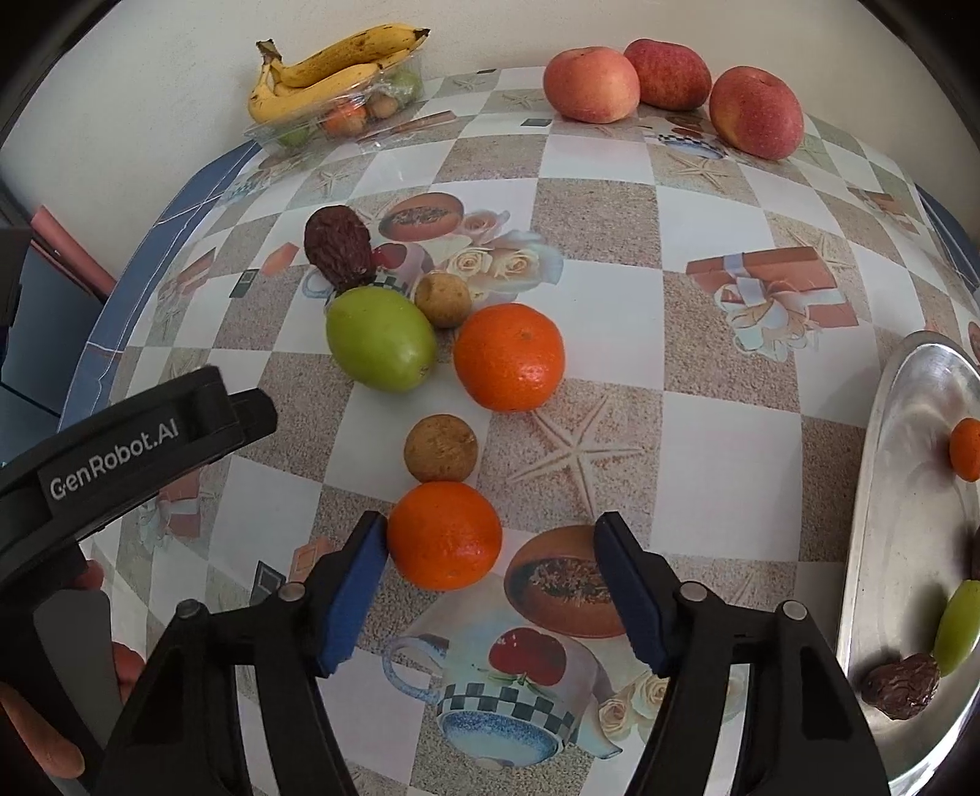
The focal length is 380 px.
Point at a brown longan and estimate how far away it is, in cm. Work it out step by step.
Location: (440, 447)
Endpoints: (403, 449), (479, 447)
Size in the image = √((479 − 403)² + (449 − 447)²) = 76 px
Actual size ≈ 2.6 cm
Distance = focal length × actual size / size in the image = 380 × 2.6 / 76 = 13.0 cm
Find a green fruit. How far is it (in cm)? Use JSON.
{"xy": [380, 338], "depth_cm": 13.1}
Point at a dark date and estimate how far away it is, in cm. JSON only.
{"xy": [339, 246], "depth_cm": 16.5}
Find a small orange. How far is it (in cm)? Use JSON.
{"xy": [443, 537], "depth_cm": 10.5}
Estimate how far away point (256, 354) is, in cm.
18.6
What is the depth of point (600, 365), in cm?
14.4
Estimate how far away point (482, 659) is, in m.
0.113
